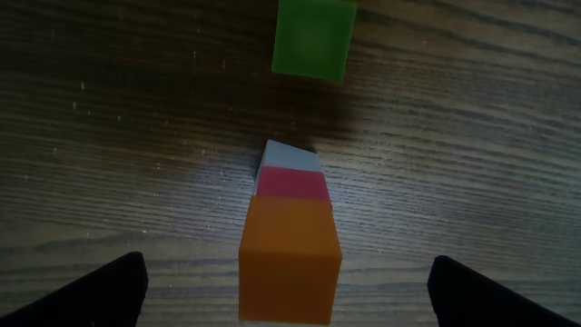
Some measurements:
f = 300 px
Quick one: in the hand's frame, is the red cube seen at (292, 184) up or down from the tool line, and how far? Up 2.1 cm.
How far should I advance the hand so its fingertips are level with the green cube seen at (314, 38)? About 3.9 cm.
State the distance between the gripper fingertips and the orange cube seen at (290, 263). About 2.4 cm.
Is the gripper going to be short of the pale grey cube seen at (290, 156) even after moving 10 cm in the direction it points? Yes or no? No.
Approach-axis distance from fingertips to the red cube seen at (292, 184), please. About 2.2 cm.
